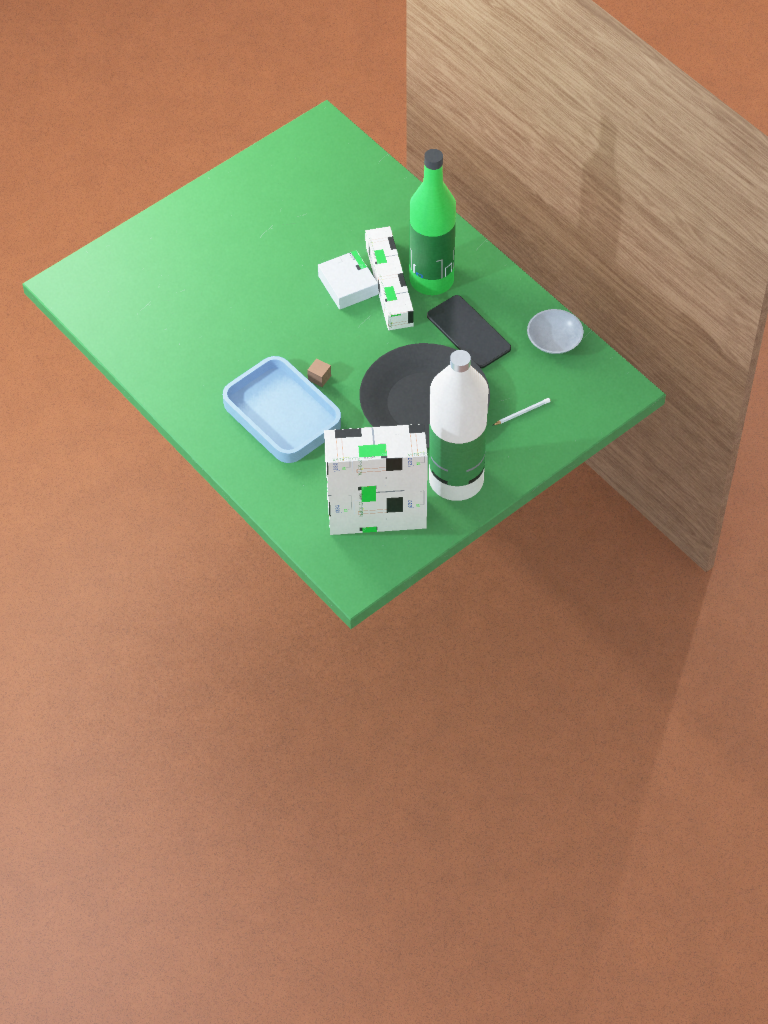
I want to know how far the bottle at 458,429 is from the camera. Around 3.33 meters.
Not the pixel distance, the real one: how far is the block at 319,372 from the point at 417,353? Somewhere around 0.17 meters.
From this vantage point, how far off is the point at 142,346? It's about 3.67 meters away.
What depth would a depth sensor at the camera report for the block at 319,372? It's roughly 3.60 meters from the lens.
